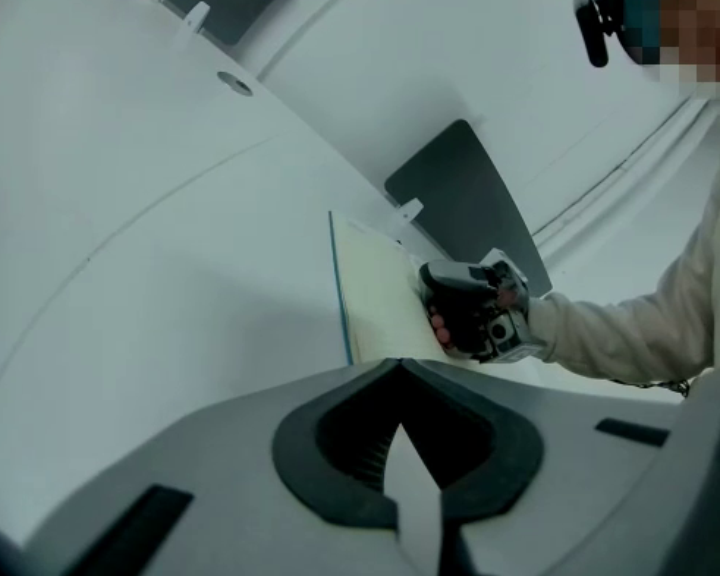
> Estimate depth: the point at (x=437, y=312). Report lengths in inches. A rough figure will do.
10 inches.
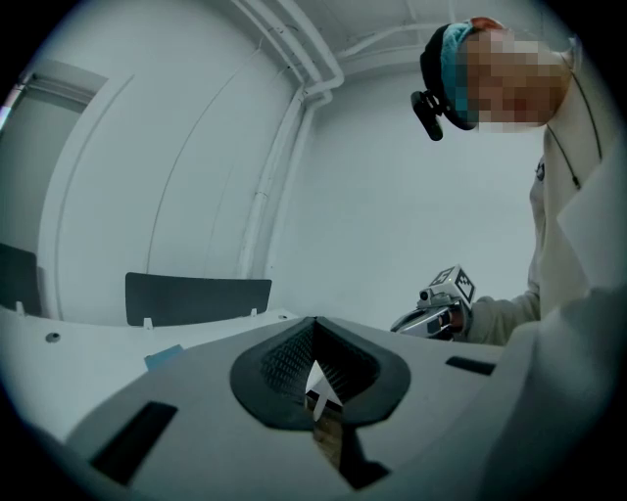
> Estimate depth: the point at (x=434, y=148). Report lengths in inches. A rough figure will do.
31 inches.
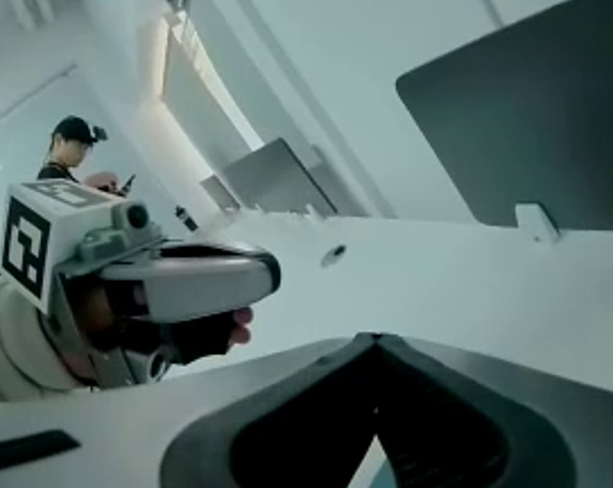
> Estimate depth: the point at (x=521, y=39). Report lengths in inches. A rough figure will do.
8 inches.
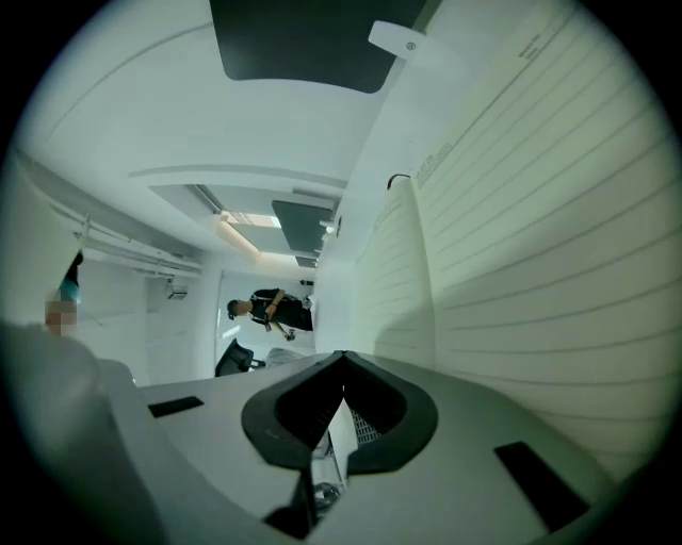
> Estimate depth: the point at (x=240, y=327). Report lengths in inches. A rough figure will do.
91 inches.
